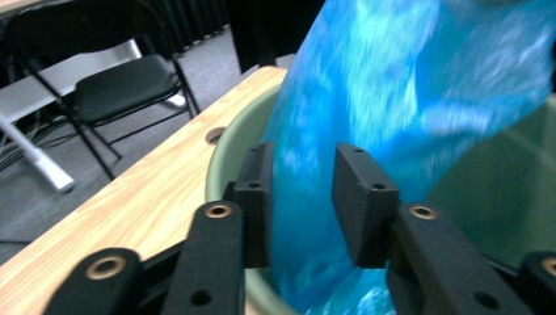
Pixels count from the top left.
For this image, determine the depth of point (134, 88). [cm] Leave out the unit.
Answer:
107
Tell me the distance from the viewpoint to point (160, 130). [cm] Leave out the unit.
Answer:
159
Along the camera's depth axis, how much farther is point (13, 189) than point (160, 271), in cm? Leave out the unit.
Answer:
135
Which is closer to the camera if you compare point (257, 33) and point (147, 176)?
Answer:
point (147, 176)
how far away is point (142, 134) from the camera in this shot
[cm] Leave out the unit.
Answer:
159
